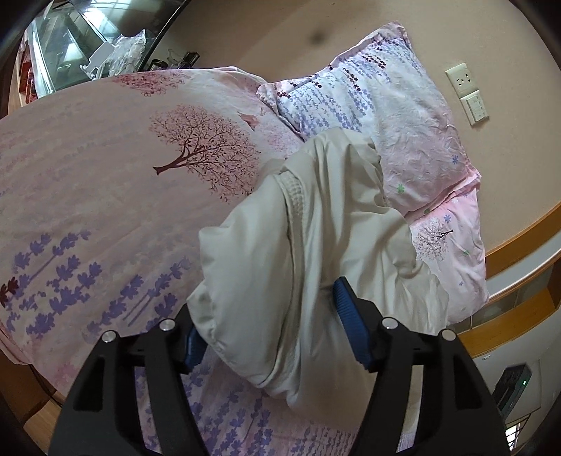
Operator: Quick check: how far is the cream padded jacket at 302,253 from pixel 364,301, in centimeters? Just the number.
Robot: 4.2
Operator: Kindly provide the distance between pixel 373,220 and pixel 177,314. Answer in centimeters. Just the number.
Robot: 14.1
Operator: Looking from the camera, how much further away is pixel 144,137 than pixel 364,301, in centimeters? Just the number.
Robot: 5.1
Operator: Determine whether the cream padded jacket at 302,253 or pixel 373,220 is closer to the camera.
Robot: cream padded jacket at 302,253
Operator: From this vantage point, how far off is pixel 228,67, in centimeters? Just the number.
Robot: 31.9
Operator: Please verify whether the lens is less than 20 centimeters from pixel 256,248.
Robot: yes
